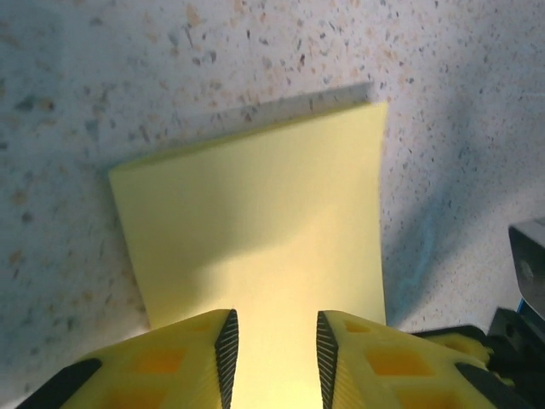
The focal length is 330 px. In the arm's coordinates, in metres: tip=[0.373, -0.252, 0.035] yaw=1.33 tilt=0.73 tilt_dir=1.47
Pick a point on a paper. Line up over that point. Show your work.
Paper: pixel (256, 223)
Going straight down, the gripper lands at: (233, 290)
Gap right in the picture ≈ 0.009 m
Gap up in the picture ≈ 0.022 m
Picture right, in the arm's axes = (cos(yaw), sin(yaw)) = (cos(1.33), sin(1.33)) = (0.238, 0.971)
Picture up, in the arm's axes = (-sin(yaw), cos(yaw)) = (-0.971, 0.238)
Move = gap right × picture right + gap up × picture up = 0.009 × (0.238, 0.971) + 0.022 × (-0.971, 0.238) = (-0.019, 0.014) m
New position = tip + move = (0.373, -0.252) + (-0.019, 0.014) = (0.354, -0.238) m
Length of the move = √((-0.019)² + 0.014²) = 0.024 m
Already lined up (within 0.02 m)? 0.024 ≥ 0.02, so no
